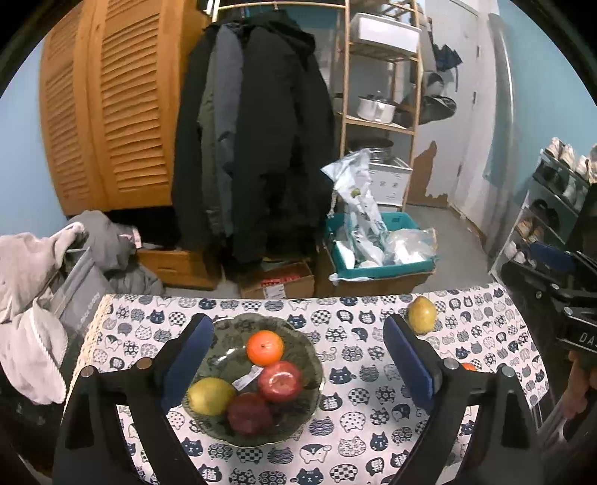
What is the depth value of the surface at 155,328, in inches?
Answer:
It's about 16.2 in away.
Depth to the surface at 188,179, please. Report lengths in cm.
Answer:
Its depth is about 56.2 cm.
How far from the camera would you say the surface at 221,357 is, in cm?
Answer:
Somewhere near 39.5 cm.
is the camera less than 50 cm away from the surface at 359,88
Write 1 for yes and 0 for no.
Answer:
0
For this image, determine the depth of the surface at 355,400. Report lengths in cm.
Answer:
31.6 cm or so.
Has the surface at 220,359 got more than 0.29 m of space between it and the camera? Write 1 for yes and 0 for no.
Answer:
1
